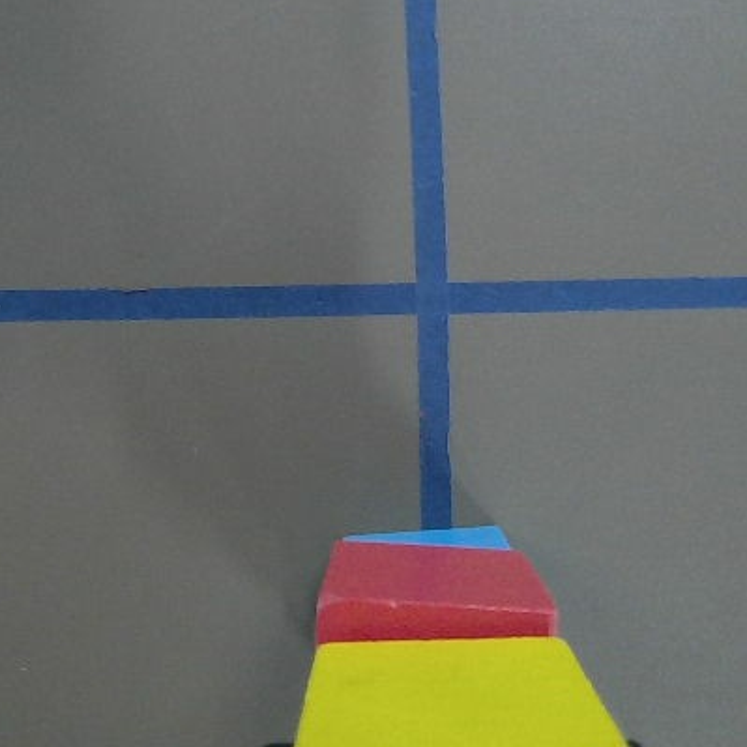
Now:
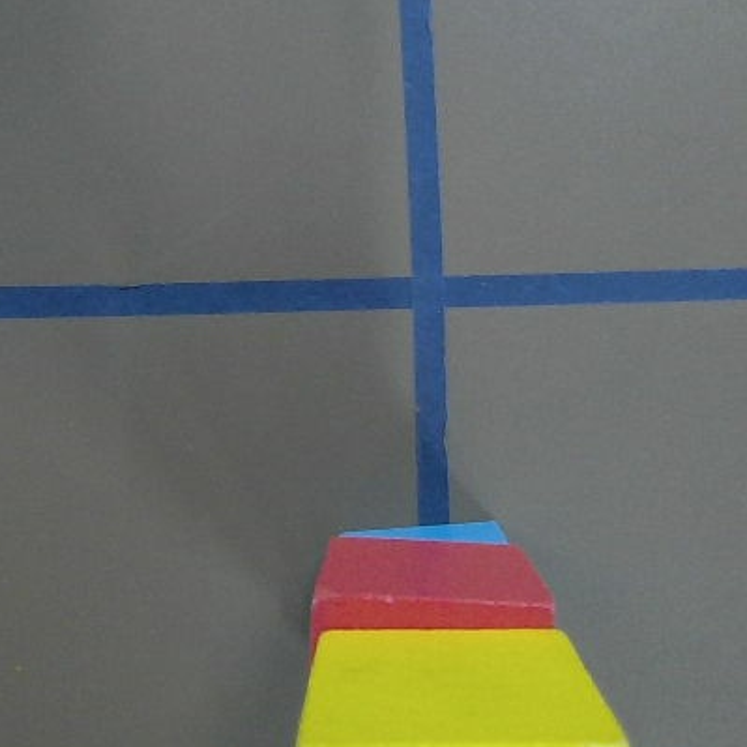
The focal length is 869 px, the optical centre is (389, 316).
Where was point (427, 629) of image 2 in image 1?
[429, 632]
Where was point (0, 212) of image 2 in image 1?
[9, 216]
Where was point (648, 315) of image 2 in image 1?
[650, 322]
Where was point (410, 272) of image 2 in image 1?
[414, 278]
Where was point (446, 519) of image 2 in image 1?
[449, 523]
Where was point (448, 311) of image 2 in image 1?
[451, 317]
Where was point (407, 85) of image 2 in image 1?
[412, 92]
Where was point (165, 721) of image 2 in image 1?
[168, 723]
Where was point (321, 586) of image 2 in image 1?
[325, 591]
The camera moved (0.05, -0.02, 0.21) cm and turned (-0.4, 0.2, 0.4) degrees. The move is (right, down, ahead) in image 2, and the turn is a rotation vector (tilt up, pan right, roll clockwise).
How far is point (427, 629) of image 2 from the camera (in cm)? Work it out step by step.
Match in image 1: (429, 632)
Lens distortion: small
Corrected for the turn = (429, 632) rotated by (0.4, -0.2, -0.4) degrees = (428, 625)
Parallax in y = 625 − 629 = -4 px, too small to triangulate
Depth by eye ≈ 19.3 cm
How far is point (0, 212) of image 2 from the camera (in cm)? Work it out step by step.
Match in image 1: (9, 216)
Lens distortion: small
Corrected for the turn = (9, 216) rotated by (0.4, -0.2, -0.4) degrees = (4, 212)
Parallax in x = 4 − 0 = 4 px, too small to triangulate
Depth by eye ≈ 27.2 cm
